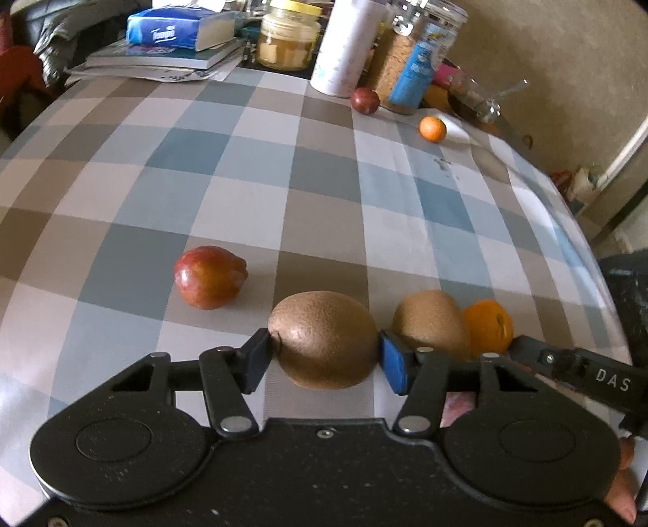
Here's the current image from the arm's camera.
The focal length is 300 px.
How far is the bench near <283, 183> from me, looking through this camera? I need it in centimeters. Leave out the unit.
24.0

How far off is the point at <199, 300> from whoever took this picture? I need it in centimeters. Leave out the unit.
14.7

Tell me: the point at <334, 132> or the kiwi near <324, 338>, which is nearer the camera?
kiwi near <324, 338>

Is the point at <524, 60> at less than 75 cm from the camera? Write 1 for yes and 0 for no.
0

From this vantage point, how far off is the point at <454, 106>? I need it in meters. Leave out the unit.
0.407

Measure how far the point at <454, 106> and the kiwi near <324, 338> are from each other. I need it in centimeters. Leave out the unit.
45.3

